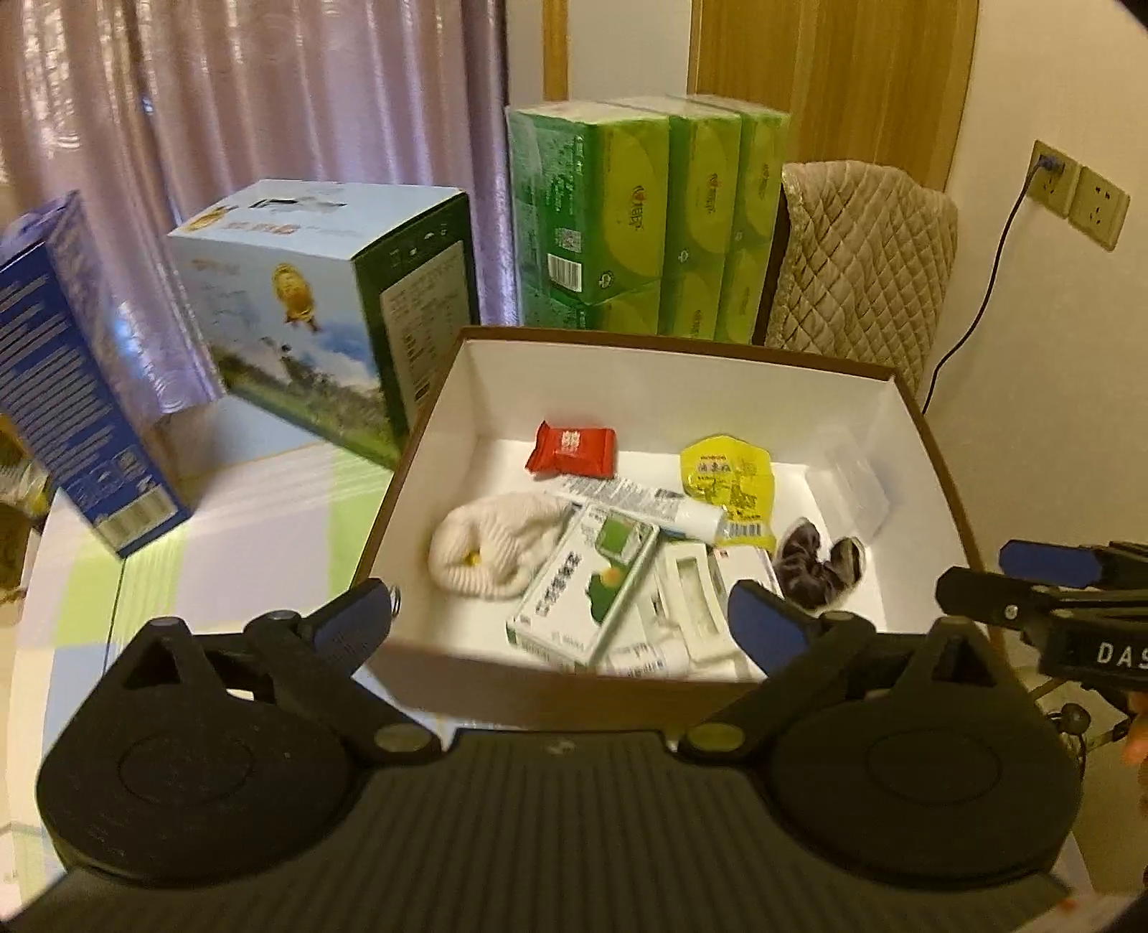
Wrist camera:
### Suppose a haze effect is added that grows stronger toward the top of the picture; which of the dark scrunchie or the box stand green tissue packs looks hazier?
the box stand green tissue packs

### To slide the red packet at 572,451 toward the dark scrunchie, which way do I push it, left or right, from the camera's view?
right

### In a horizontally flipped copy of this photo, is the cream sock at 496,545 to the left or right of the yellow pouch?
right

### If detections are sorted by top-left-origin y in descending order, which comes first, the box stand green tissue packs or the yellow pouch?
the yellow pouch

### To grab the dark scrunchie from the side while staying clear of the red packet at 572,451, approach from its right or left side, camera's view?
right

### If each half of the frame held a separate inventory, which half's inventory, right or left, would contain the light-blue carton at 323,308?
left

